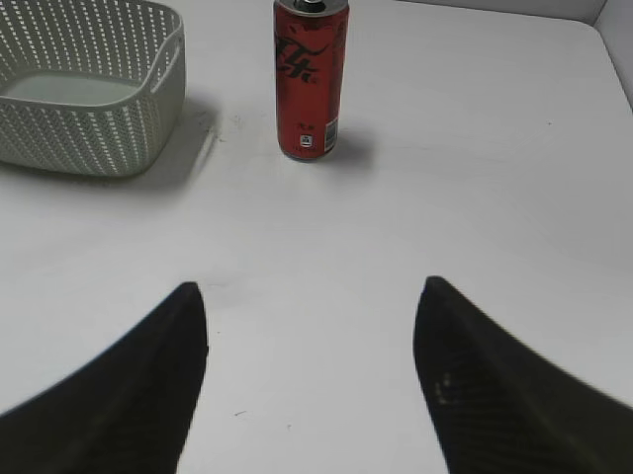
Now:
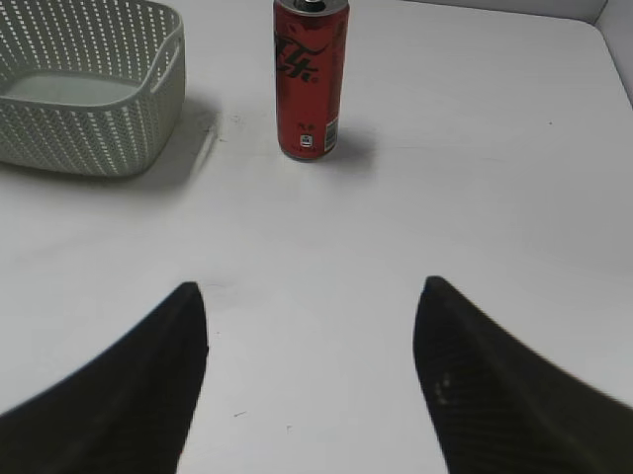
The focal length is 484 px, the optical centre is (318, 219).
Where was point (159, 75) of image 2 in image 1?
[159, 75]
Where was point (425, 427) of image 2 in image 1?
[425, 425]
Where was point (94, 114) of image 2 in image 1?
[94, 114]
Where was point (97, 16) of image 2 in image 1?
[97, 16]
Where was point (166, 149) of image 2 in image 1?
[166, 149]
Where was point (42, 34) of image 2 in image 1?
[42, 34]
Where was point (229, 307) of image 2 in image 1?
[230, 307]
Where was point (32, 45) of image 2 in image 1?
[32, 46]
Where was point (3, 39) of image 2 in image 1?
[3, 40]
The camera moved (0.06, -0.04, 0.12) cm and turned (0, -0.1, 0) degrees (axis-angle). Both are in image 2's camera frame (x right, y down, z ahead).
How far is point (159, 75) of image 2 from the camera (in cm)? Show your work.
Same point in image 1: (159, 75)
Lens distortion: small
Corrected for the turn = (159, 75) rotated by (0, 0.1, 0) degrees = (160, 75)
Parallax in x = 160 − 159 = 1 px, too small to triangulate
Estimated depth ≈ 38.5 cm
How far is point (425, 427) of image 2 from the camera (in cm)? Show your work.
Same point in image 1: (425, 425)
Lens distortion: small
Corrected for the turn = (425, 425) rotated by (0, 0.1, 0) degrees = (426, 425)
Parallax in y = 425 − 427 = -2 px, too small to triangulate
Estimated depth ≈ 29.5 cm
